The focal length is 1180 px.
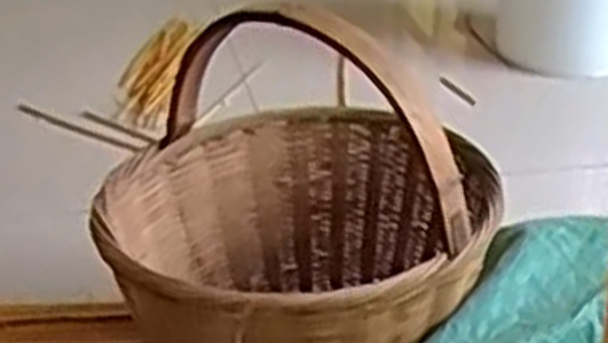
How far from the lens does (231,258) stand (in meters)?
1.46

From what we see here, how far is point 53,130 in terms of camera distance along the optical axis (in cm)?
190.6

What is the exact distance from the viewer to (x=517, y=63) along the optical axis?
231.3 centimetres

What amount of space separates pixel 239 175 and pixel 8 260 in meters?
0.47

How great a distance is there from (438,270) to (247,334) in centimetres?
19.6

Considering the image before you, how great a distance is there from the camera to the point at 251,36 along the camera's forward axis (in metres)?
2.15

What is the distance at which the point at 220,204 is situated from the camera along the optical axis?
141.9 cm

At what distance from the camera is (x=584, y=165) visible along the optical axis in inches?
88.79

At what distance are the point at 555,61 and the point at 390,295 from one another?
136.0cm

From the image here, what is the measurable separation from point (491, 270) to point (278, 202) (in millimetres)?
321

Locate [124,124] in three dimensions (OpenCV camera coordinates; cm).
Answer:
(-29.8, -7.8, 197.9)

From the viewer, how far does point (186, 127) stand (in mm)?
1359

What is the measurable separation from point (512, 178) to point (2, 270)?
96.4cm

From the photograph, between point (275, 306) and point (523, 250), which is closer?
point (275, 306)

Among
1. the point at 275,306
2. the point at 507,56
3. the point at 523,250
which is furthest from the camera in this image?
the point at 507,56

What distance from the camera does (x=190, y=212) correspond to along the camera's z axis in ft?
4.57

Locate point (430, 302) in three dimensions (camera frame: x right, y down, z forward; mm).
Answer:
(124, 128, 1140)

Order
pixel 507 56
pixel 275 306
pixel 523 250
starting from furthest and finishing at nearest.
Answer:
1. pixel 507 56
2. pixel 523 250
3. pixel 275 306

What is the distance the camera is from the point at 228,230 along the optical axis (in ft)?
4.71

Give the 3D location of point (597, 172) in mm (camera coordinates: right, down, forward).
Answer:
(566, 1, 2245)

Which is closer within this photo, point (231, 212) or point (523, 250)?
point (523, 250)

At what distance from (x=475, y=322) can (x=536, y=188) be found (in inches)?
43.15
